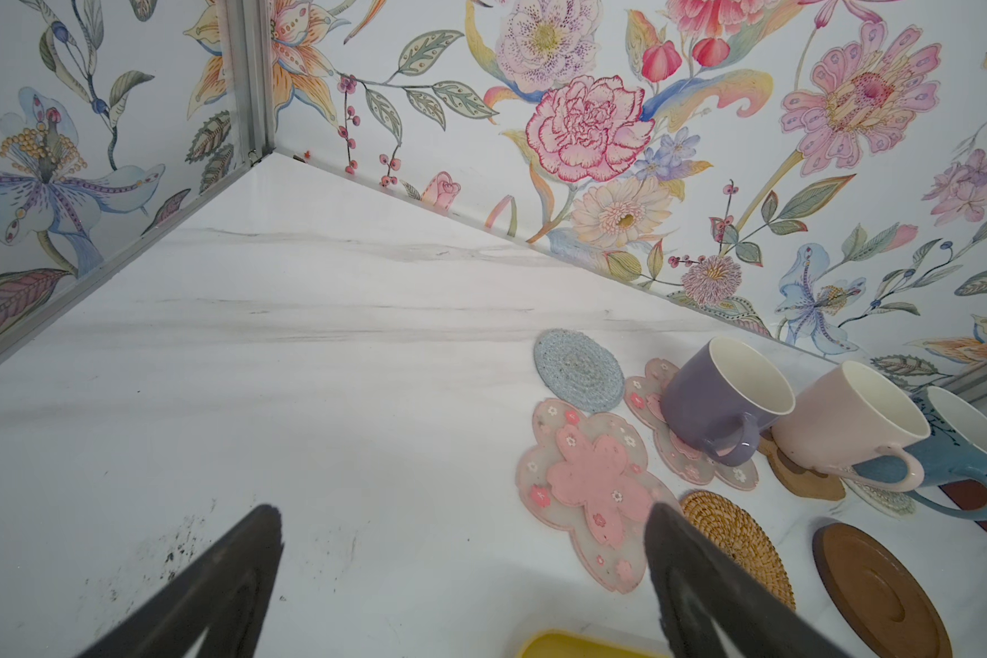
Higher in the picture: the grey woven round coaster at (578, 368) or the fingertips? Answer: the grey woven round coaster at (578, 368)
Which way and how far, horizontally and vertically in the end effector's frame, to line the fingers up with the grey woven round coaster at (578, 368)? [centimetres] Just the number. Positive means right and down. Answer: [13.3, 15.3]
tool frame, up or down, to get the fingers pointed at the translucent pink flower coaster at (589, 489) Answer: down
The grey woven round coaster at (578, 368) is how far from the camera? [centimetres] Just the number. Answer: 42.3
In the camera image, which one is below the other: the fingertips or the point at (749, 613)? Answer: the point at (749, 613)
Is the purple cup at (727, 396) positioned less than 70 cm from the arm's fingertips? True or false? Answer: true
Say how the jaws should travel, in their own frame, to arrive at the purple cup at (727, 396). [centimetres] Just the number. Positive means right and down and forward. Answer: [24.8, 13.3, 21.5]
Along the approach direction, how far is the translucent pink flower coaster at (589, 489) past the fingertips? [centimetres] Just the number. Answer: 17.0
